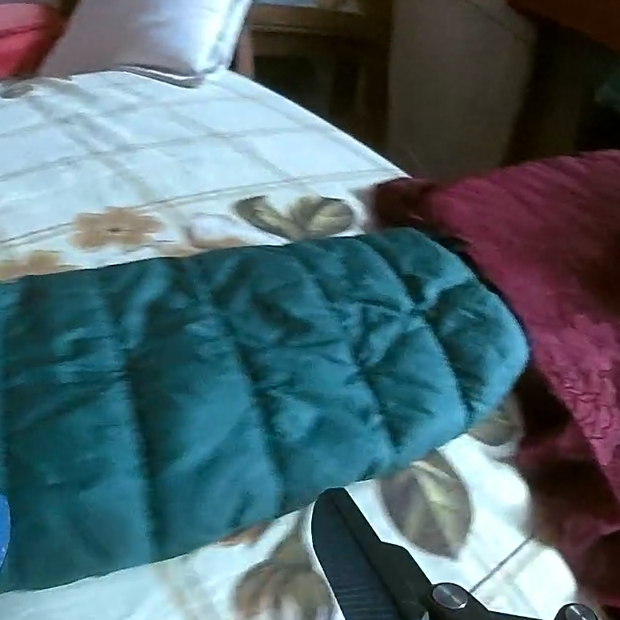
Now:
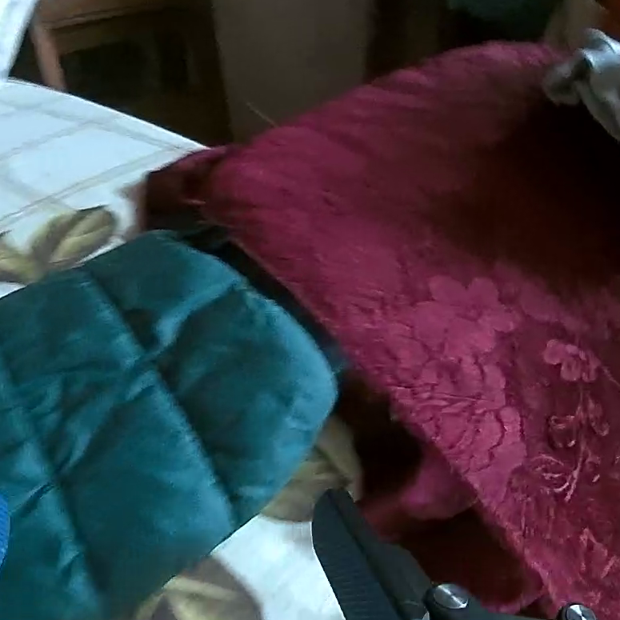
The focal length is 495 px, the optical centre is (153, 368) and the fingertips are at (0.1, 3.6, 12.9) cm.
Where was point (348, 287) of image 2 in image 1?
[522, 304]
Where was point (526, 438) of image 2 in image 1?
out of view
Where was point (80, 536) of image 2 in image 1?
[382, 409]
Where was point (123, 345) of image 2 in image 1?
[402, 297]
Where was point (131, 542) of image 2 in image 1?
[416, 418]
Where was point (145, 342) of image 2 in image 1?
[416, 298]
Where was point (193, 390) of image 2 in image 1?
[449, 335]
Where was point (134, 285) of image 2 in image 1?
[407, 259]
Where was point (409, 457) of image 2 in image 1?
[559, 418]
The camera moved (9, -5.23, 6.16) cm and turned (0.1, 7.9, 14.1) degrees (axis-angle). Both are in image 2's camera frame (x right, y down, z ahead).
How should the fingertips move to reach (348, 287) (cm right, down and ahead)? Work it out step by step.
Same point in image 1: (522, 304)
Lens distortion: too large to triangulate
Depth ~ 20.3 cm
Right of the camera ~ 8.6 cm
Down from the camera ~ -3.6 cm
From the fingertips = (right, down, depth) - fingertips = (8.6, -3.6, 20.3) - (0.1, 3.6, 12.9) = (8.5, -7.2, 7.4) cm
Would closing now pinch that exact spot? no
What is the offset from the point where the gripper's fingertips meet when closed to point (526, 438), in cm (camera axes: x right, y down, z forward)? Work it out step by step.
Same point in image 1: out of view, so can't triangulate
Depth ~ 14.3 cm
Right of the camera ~ 13.8 cm
Down from the camera ~ 2.5 cm
From the fingertips = (right, down, depth) - fingertips = (13.8, 2.5, 14.3) - (0.1, 3.6, 12.9) = (13.7, -1.1, 1.4) cm
Would closing now pinch that exact spot? no
